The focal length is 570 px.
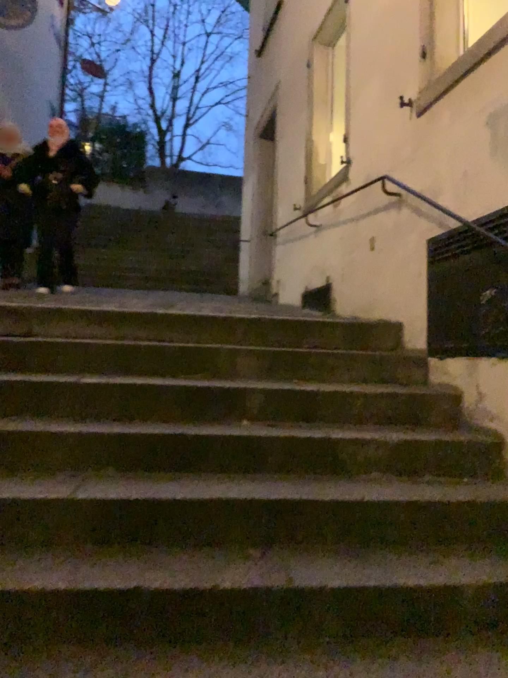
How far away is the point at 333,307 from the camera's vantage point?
428 cm

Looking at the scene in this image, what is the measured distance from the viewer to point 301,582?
1.63 meters

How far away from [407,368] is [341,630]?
61.5 inches

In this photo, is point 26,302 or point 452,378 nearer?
point 452,378

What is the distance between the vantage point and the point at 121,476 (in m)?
1.99

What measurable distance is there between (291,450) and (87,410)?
33.7 inches

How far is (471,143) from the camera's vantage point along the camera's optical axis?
102 inches

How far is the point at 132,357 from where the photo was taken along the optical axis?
2758mm

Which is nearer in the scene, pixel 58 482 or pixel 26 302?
pixel 58 482

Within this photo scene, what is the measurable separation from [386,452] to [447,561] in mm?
553

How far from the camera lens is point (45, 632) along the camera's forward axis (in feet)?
4.90

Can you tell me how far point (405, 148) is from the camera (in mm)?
3264

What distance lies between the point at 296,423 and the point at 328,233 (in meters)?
2.50

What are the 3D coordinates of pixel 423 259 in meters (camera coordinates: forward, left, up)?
(2.96, -0.89, 0.38)

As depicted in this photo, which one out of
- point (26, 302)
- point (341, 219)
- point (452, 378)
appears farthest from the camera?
point (341, 219)

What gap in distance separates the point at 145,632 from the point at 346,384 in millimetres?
1460

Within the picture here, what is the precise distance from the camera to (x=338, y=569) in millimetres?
1713

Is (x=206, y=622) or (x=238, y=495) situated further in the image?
(x=238, y=495)

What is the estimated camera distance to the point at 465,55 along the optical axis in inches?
103

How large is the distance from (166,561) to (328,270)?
3.20 meters

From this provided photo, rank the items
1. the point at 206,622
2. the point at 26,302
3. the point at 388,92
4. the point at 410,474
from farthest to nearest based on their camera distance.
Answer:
the point at 388,92 > the point at 26,302 > the point at 410,474 > the point at 206,622

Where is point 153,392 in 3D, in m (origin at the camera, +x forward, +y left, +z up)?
(2.51, 0.44, -0.27)

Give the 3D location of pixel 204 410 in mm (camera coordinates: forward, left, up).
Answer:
(2434, 211, -338)
